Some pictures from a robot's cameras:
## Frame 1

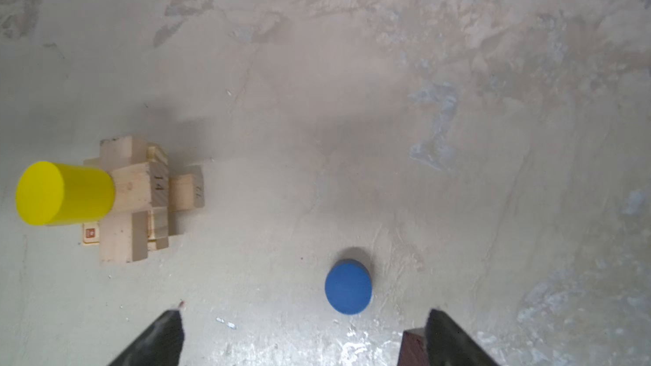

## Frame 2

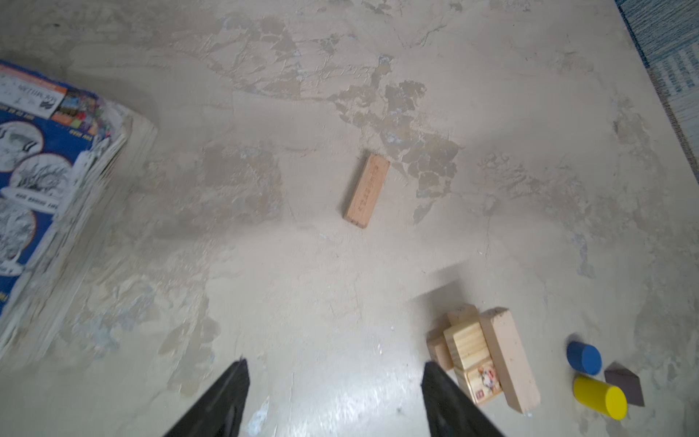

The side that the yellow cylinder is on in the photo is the right.
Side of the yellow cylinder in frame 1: left.
